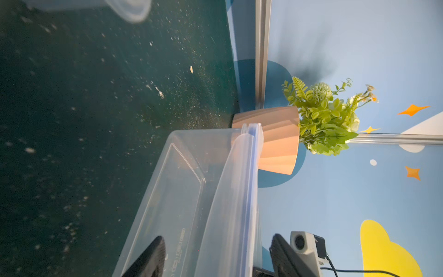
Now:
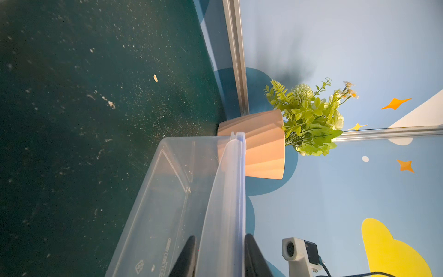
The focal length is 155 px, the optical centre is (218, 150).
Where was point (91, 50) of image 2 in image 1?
[151, 43]
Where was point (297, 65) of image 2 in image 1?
[318, 63]
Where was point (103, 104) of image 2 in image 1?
[156, 94]
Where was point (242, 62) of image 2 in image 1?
[265, 54]
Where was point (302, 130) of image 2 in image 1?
[317, 129]
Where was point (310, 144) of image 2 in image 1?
[323, 143]
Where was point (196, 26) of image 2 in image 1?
[224, 14]
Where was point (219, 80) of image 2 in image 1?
[237, 71]
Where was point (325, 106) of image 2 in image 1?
[343, 108]
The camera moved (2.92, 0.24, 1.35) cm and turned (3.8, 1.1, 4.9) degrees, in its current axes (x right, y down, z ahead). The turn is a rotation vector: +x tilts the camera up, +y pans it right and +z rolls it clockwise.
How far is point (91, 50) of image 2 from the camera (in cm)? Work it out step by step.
Same point in image 1: (151, 43)
Lens distortion: small, but non-square pixels can throw off triangulation
Depth ≈ 11.0 cm
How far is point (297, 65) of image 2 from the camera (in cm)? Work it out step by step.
Same point in image 1: (318, 63)
Lens distortion: small, but non-square pixels can throw off triangulation
Depth ≈ 44.0 cm
